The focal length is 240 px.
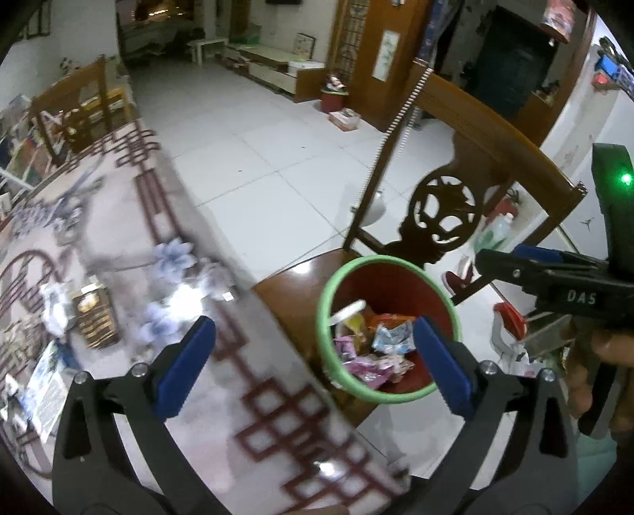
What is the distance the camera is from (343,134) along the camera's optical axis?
1864 mm

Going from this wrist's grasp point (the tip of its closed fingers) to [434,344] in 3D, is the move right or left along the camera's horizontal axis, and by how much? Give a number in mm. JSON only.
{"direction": "right", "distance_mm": 51}

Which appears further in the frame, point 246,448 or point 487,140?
point 487,140

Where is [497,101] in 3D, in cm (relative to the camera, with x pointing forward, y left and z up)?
(218.3, -250.4, 202.2)

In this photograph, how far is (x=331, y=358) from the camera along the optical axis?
29.9 centimetres

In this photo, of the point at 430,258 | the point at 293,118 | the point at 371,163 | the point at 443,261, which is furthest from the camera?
the point at 293,118

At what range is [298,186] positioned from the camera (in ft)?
4.702

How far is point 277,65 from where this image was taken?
6.600 ft

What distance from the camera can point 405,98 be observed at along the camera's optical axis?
1.301 ft

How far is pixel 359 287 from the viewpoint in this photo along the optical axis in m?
0.457

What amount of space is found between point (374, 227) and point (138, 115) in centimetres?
261.2

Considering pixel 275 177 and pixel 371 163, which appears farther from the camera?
pixel 371 163

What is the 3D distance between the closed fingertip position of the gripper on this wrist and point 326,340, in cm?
19.9

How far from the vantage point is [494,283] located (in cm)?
124.8

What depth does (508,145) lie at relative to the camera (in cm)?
30.8

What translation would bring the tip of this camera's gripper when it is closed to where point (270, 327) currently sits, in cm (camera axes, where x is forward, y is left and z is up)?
(12.9, 5.0, -5.3)

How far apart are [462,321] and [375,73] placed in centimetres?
202.1

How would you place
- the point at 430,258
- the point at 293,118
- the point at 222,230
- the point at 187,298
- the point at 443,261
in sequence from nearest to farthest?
the point at 187,298
the point at 430,258
the point at 222,230
the point at 443,261
the point at 293,118

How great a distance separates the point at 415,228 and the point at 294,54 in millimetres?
2772

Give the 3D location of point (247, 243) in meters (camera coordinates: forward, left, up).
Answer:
(1.165, 0.333, 0.025)

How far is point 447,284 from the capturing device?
117.5 centimetres

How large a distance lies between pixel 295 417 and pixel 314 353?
353 millimetres

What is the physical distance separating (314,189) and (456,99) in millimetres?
1135

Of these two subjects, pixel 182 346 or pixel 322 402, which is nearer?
pixel 182 346

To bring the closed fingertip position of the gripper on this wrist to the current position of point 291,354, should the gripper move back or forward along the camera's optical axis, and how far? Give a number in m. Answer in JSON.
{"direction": "forward", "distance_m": 0.115}

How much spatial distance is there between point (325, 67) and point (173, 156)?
5.480 feet

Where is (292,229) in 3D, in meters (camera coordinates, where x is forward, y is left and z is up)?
(1.250, 0.118, 0.097)
